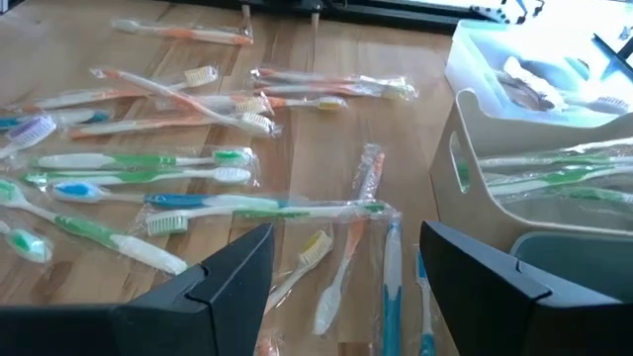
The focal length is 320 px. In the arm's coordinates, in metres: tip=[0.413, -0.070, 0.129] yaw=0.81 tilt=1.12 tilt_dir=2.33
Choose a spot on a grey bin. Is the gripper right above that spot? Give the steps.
Grey bin: at (587, 258)
Going straight down, the gripper lands at: (320, 348)
Offset right in the picture: about 0.164 m
Offset up in the picture: about 0.039 m
Picture right, in the arm's axes = (cos(yaw), sin(yaw)) = (cos(0.81), sin(0.81)) = (0.689, 0.724)
Picture up, in the arm's axes = (-sin(yaw), cos(yaw)) = (-0.724, 0.689)
Move = offset right * picture right + offset up * picture up = 0.164 * (0.689, 0.724) + 0.039 * (-0.724, 0.689) = (0.085, 0.146) m
New position = tip + move = (0.413, -0.070) + (0.085, 0.146) = (0.498, 0.076) m
Distance to move = sqrt(0.085^2 + 0.146^2) = 0.169 m
Lined up (within 0.02 m)? 0.169 >= 0.02, so no
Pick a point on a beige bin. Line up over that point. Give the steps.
Beige bin: at (489, 136)
Going straight down, the gripper lands at: (320, 348)
Offset right in the picture: about 0.153 m
Offset up in the picture: about 0.172 m
Picture right, in the arm's axes = (cos(yaw), sin(yaw)) = (cos(0.81), sin(0.81)) = (0.689, 0.724)
Picture up, in the arm's axes = (-sin(yaw), cos(yaw)) = (-0.724, 0.689)
Move = offset right * picture right + offset up * picture up = 0.153 * (0.689, 0.724) + 0.172 * (-0.724, 0.689) = (-0.019, 0.229) m
New position = tip + move = (0.413, -0.070) + (-0.019, 0.229) = (0.394, 0.159) m
Distance to move = sqrt((-0.019)^2 + 0.229^2) = 0.230 m
Already lined up (within 0.02 m)? 0.230 >= 0.02, so no
